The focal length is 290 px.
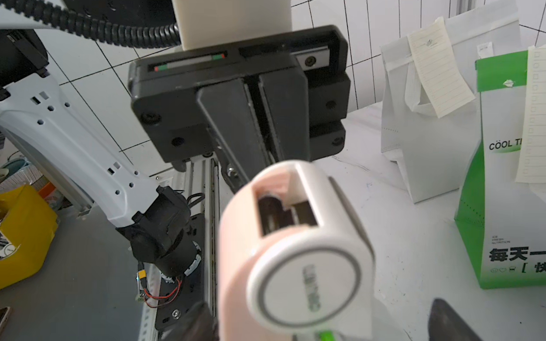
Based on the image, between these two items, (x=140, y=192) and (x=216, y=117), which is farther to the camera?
(x=140, y=192)

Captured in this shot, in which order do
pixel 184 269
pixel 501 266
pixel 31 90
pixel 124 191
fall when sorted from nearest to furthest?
pixel 501 266 < pixel 31 90 < pixel 124 191 < pixel 184 269

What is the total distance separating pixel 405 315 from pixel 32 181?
2.683 ft

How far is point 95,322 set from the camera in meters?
0.528

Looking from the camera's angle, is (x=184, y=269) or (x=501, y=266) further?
(x=184, y=269)

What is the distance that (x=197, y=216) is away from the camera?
0.619m

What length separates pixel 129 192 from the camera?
423 millimetres

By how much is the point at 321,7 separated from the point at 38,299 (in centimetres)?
75.5

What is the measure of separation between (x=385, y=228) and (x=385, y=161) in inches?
6.21

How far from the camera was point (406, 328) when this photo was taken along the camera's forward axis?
359 millimetres

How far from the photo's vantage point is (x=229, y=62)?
0.135 m

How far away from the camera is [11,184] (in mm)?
734

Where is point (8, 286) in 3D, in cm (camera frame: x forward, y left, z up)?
(65.2, 49.1, -20.1)

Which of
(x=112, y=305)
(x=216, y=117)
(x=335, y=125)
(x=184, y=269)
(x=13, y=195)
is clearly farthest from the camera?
(x=13, y=195)

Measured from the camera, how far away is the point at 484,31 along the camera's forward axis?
0.399 meters

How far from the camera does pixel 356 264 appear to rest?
2.39 inches

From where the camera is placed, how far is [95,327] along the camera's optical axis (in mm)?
520

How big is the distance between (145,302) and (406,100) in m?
0.501

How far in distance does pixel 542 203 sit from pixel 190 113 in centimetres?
36.3

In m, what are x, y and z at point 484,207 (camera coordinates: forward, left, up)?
(0.305, -0.242, -0.040)

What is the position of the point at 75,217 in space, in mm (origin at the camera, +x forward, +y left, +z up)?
(758, 442, -96)

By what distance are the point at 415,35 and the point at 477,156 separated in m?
0.204

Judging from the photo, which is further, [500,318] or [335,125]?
[500,318]
